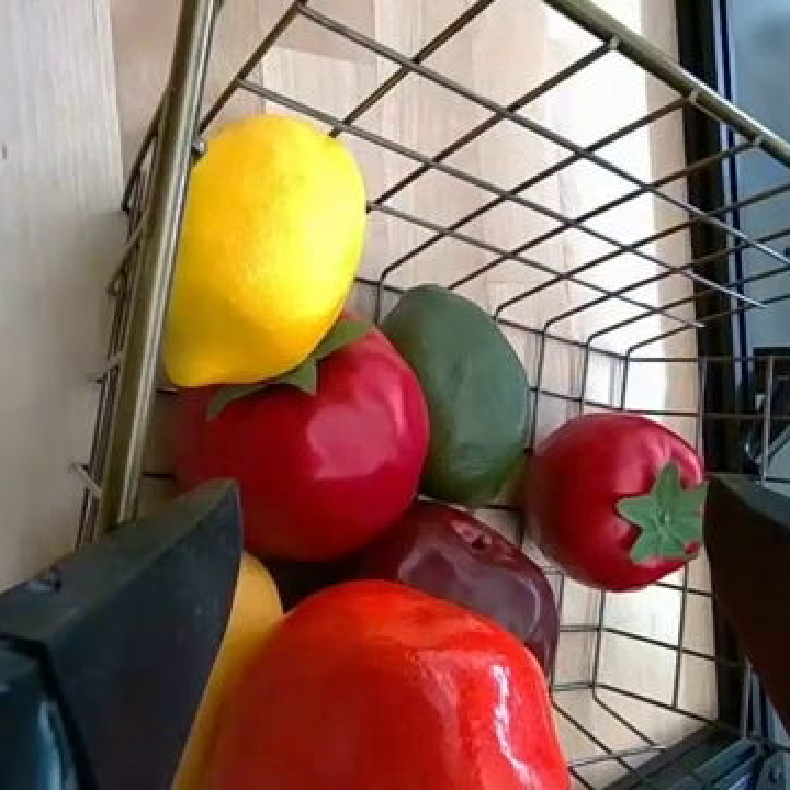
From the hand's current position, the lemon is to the left.
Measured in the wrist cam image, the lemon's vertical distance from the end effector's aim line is 3.2 centimeters up.
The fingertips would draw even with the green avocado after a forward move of 11.9 centimeters.
